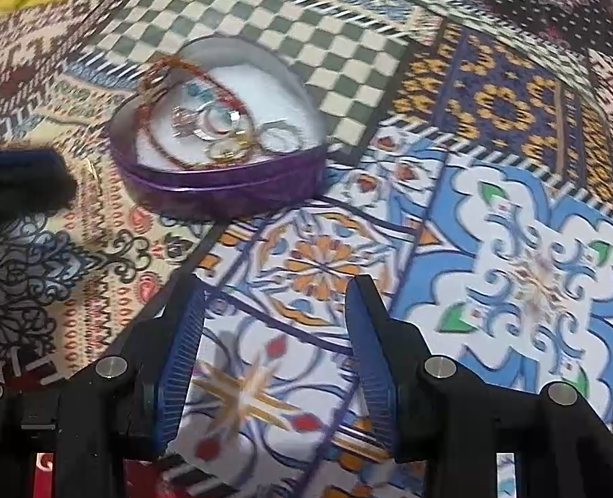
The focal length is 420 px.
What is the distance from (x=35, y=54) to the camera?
0.806 ft

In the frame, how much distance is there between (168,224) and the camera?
0.612 ft

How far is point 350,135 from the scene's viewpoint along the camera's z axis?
0.220 metres

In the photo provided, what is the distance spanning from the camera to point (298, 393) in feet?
0.475

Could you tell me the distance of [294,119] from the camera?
19.5 centimetres

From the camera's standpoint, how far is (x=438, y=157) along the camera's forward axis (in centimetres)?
21.6

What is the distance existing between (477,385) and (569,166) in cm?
20.2

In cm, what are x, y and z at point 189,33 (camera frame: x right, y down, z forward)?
(-7.6, -14.1, 24.3)

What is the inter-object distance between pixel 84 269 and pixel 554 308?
219 millimetres

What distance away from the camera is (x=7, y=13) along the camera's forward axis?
261 millimetres

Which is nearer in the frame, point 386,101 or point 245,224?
point 245,224

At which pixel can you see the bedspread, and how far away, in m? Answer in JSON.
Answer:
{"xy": [522, 279], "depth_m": 0.180}

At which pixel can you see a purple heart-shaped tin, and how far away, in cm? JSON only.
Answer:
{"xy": [229, 187], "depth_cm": 17.3}

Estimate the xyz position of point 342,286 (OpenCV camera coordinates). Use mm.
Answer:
(15, 16, 179)

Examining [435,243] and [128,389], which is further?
[435,243]

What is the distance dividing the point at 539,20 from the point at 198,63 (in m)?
0.458

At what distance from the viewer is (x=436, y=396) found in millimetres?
76

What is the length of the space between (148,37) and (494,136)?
0.231 metres

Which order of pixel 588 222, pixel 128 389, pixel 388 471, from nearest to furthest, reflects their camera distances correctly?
pixel 128 389, pixel 388 471, pixel 588 222
